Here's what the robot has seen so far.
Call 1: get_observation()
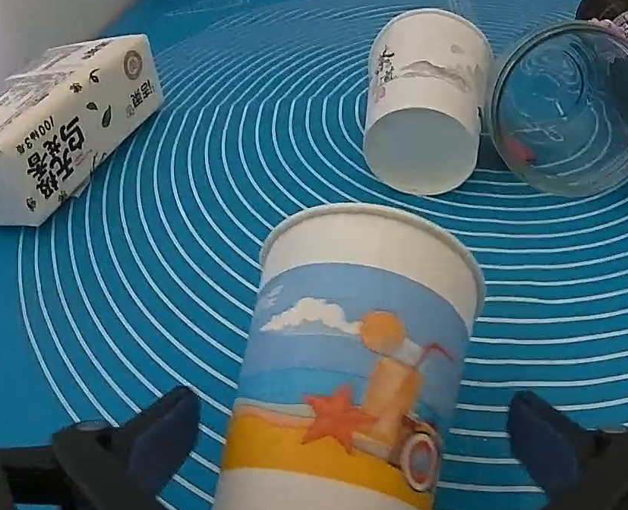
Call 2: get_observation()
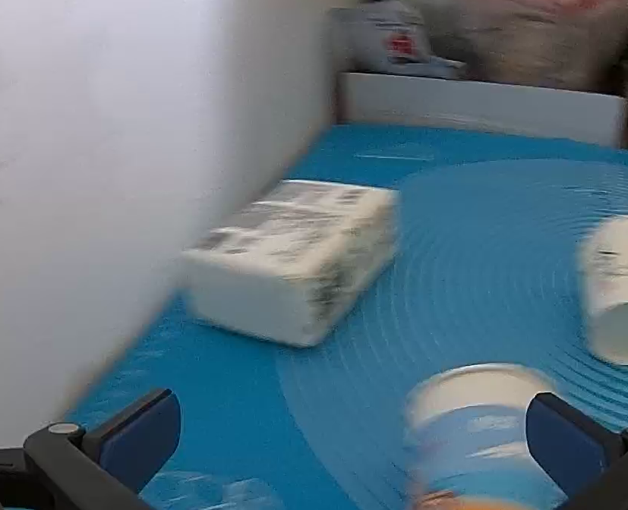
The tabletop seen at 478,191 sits 51 cm from the camera.
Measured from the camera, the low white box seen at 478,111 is 65 cm away.
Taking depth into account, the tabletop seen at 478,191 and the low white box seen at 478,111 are 19 cm apart.
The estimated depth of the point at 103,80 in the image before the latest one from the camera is 28 cm.
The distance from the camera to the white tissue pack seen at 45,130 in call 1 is 25 cm.
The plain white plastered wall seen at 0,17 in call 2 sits 22 cm from the camera.
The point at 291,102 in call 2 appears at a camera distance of 58 cm.
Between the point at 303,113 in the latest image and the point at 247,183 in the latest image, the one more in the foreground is the point at 247,183 in the latest image.
